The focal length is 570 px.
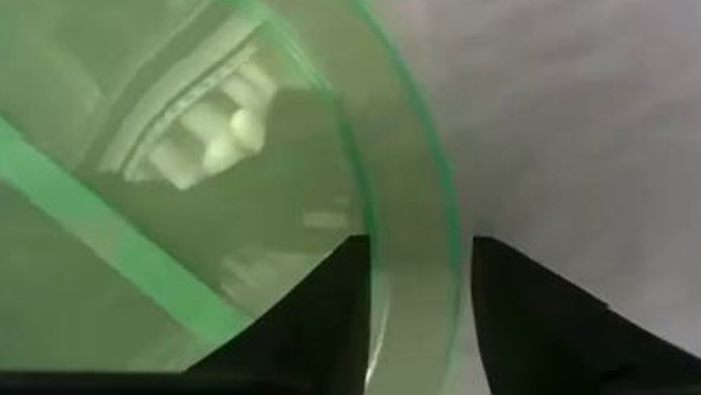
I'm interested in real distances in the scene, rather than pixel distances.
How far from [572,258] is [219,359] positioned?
78 millimetres

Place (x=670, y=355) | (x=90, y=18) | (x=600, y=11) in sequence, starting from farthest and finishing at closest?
1. (x=90, y=18)
2. (x=600, y=11)
3. (x=670, y=355)

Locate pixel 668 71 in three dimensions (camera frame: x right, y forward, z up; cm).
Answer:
(5.8, 9.9, 2.3)

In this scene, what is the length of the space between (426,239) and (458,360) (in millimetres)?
29

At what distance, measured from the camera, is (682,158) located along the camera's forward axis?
0.104 meters

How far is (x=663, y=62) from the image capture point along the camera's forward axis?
0.099m

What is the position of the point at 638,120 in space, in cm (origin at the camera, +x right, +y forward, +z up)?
(5.4, 10.3, 1.4)

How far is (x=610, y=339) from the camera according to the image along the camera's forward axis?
0.066m

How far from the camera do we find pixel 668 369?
2.34 inches

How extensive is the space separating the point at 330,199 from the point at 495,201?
1.35 inches

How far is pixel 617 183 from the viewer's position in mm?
108

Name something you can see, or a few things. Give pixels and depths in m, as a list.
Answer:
- small neon-green plate [116,153]: 0.129 m

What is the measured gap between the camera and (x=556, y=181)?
0.362 feet

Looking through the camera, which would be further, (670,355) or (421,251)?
(421,251)

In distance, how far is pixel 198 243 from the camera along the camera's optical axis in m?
0.131

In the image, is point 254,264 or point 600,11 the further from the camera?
point 254,264

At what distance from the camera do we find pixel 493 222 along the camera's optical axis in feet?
0.380

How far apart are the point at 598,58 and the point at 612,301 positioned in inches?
1.94
